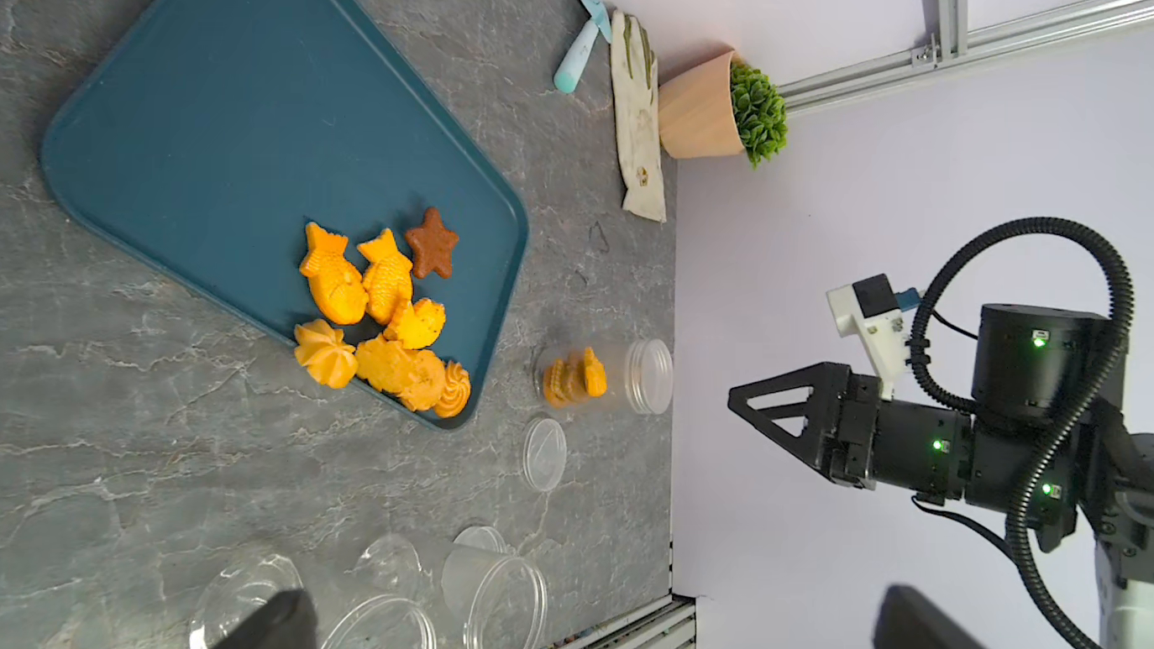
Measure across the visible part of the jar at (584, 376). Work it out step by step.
True span ≈ 13.2 cm
Edges: (536, 376), (672, 376)
Span in pixels = 672 - 536 = 136 px
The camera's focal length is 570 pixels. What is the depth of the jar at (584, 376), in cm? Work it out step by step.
Depth = focal length × true span / span in pixels = 570 × 13.2 / 136 = 55.3 cm
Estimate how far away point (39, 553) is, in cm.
24.5
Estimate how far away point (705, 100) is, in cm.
78.2
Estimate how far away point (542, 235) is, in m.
0.58
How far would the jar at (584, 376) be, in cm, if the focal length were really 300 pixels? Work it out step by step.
Depth = focal length × true span / span in pixels = 300 × 13.2 / 136 = 29.1 cm
